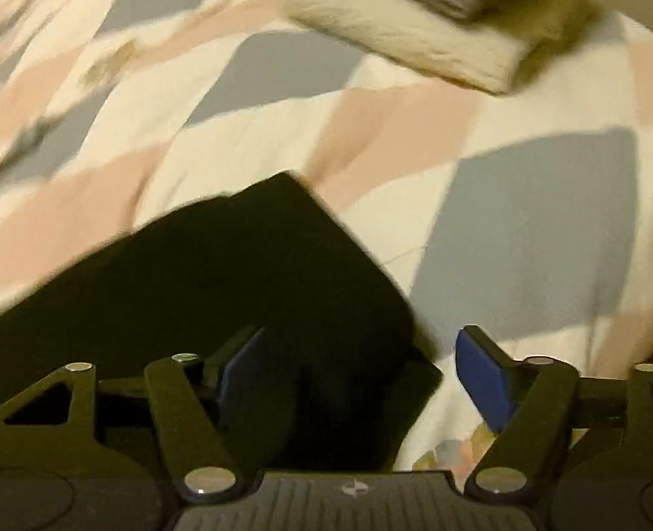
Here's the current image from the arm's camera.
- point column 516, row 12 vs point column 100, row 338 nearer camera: point column 100, row 338
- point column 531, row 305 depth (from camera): 22.7 cm
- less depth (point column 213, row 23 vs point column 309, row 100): point column 309, row 100
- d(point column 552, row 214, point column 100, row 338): 25.2 cm
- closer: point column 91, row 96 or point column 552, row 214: point column 552, row 214
